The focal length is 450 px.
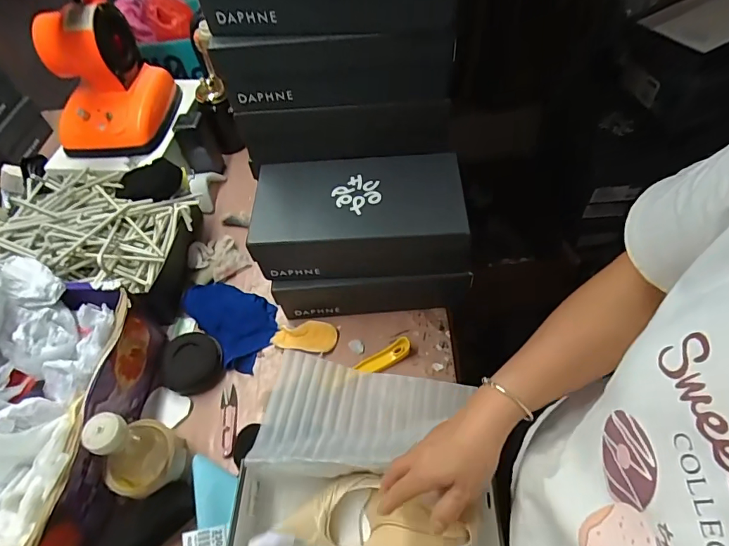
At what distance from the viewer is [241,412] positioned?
654 mm

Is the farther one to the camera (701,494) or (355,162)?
(355,162)

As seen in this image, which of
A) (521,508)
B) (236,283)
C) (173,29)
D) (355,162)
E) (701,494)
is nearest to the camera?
(701,494)

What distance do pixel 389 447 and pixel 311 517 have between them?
122 mm

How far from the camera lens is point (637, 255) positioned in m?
0.363

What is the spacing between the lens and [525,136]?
141.1 centimetres

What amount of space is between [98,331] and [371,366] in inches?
14.59

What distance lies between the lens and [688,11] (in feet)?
2.886

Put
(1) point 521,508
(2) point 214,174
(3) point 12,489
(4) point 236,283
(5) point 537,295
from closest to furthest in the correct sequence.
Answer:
(1) point 521,508, (3) point 12,489, (4) point 236,283, (2) point 214,174, (5) point 537,295

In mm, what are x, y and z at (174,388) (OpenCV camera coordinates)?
(-284, 171, 669)

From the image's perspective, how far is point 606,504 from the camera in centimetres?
28.8

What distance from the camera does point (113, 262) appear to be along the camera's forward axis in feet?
2.347

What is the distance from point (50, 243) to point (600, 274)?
2.517 feet

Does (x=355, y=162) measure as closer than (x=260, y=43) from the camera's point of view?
No

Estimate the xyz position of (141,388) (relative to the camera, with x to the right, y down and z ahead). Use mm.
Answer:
(-326, 168, 656)

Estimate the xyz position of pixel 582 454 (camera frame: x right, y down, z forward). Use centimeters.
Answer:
(16.0, 13.3, 32.9)

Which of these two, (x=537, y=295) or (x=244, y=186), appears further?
(x=537, y=295)

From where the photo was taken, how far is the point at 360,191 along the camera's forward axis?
638mm

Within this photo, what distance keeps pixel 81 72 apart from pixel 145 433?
2.075 feet

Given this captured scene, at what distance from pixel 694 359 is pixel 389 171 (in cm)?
47.7

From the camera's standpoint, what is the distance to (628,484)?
264 millimetres

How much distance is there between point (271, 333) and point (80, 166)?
0.482 meters

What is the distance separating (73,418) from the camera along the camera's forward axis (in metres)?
0.521
